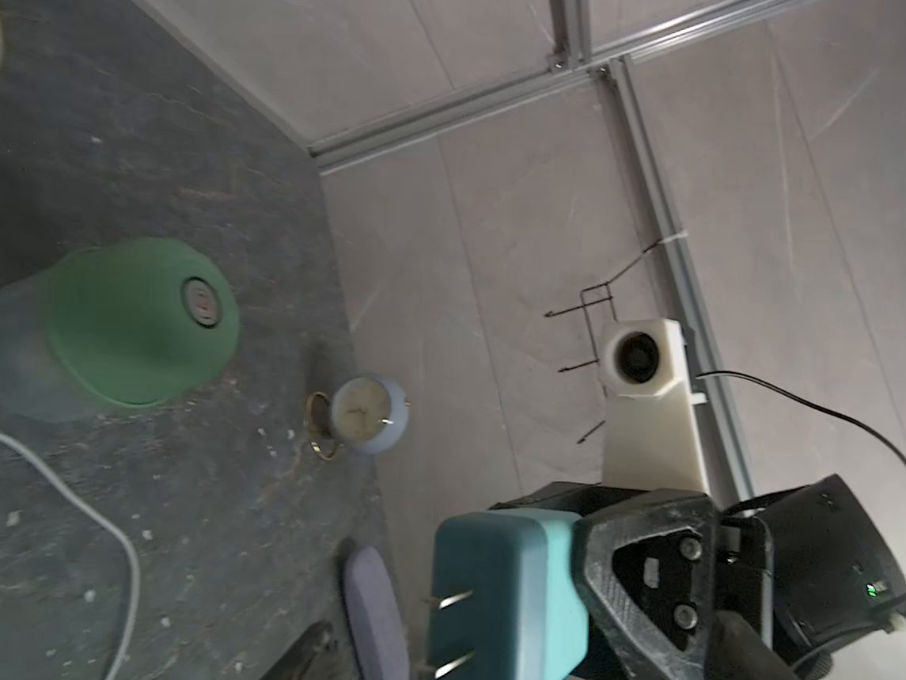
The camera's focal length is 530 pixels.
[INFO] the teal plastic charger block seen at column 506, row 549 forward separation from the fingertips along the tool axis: 1.0 in
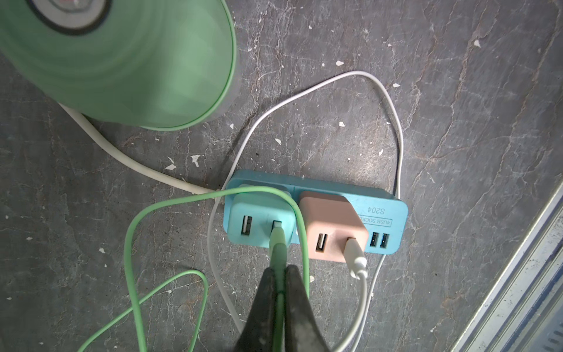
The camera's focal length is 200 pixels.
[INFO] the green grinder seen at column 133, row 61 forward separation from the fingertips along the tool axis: 0.7 in
